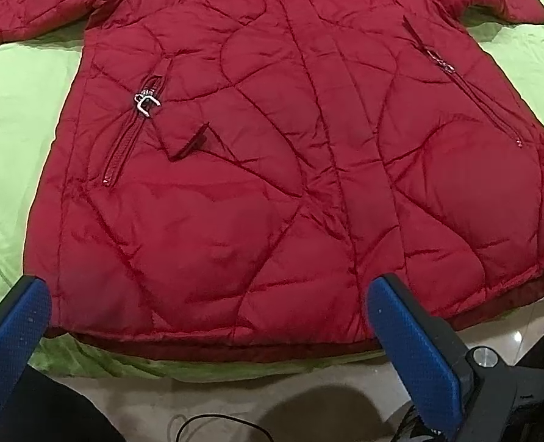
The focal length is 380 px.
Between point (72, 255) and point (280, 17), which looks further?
point (280, 17)

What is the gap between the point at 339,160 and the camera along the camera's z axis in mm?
302

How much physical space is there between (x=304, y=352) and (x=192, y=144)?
183 millimetres

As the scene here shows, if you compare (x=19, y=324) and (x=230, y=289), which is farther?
(x=230, y=289)

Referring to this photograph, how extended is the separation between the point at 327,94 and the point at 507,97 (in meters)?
0.214

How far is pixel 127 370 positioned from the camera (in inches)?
11.10

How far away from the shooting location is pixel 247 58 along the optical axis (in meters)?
0.350

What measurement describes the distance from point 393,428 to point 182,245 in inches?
21.69

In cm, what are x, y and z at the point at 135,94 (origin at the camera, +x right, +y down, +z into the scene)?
(-12.4, -11.5, 31.3)

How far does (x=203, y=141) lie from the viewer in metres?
0.297

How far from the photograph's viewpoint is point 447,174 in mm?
278

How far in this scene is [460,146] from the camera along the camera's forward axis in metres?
0.291

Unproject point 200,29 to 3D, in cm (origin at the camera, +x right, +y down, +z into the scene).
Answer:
(-7.1, -20.3, 35.7)

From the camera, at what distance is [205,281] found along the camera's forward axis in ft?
0.788

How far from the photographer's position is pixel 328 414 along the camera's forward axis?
1.872ft

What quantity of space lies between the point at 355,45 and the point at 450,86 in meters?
0.113

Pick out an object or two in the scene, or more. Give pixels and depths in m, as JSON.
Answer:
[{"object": "red jacket", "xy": [288, 135], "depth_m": 0.313}]

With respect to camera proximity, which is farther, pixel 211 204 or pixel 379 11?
pixel 379 11
